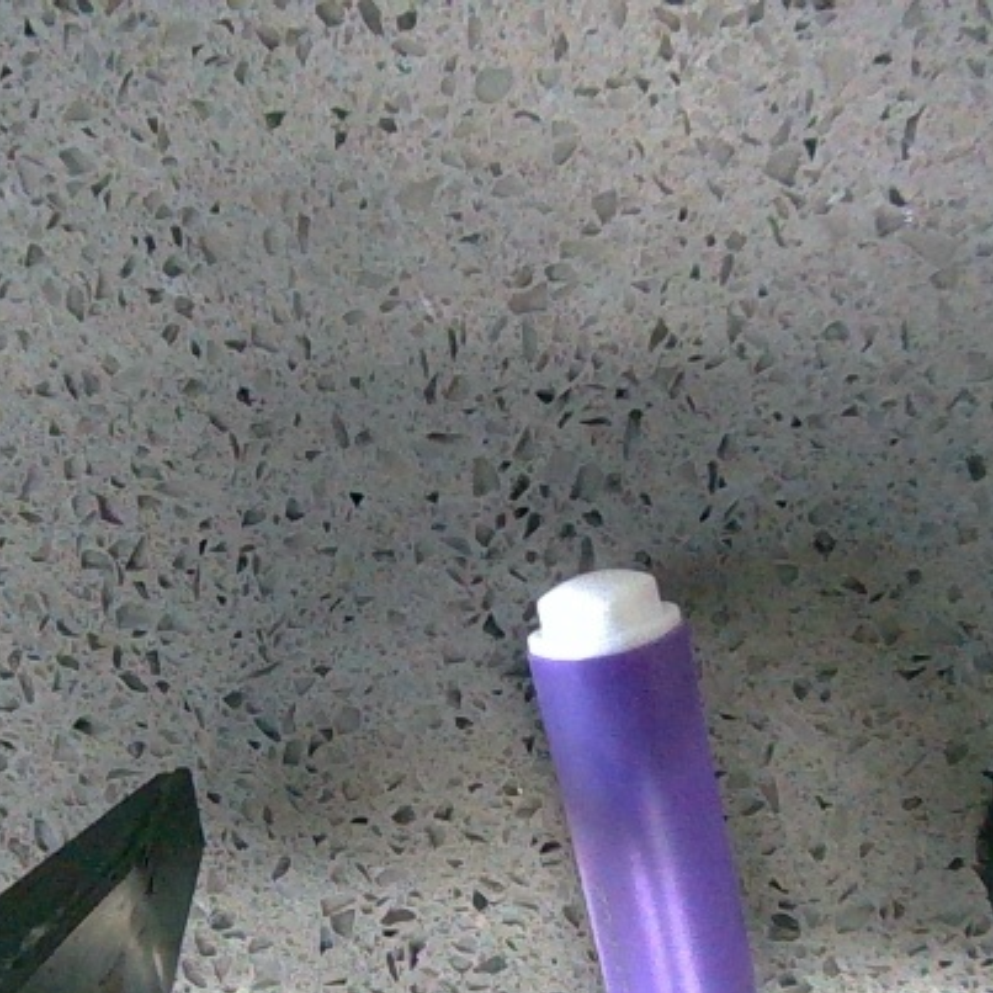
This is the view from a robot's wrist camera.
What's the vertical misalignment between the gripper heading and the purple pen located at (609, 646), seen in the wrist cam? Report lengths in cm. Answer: Up by 2.1cm
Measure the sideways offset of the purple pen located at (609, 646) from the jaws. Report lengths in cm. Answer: Right by 0.2cm
